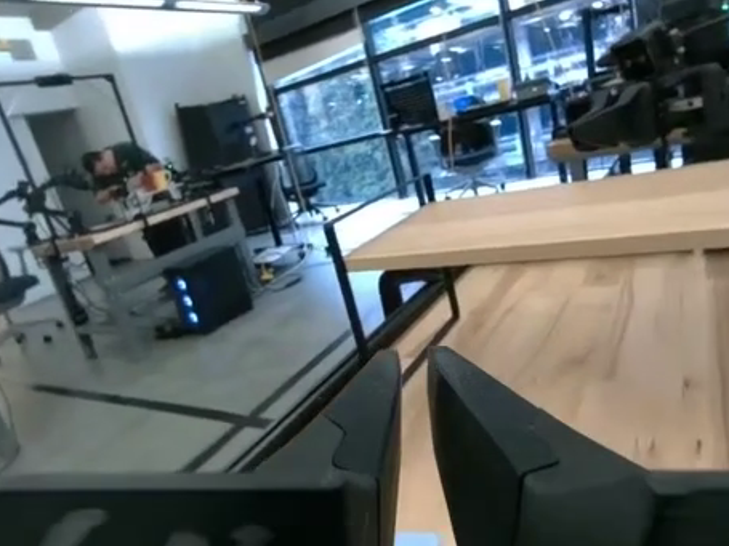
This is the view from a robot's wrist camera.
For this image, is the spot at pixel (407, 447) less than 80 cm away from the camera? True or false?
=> True.
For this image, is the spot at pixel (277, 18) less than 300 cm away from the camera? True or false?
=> False.
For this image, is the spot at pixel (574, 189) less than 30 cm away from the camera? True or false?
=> False.
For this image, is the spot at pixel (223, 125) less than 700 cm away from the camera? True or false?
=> True.
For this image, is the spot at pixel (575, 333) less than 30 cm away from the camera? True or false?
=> False.
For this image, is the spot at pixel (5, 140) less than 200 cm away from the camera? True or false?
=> False.
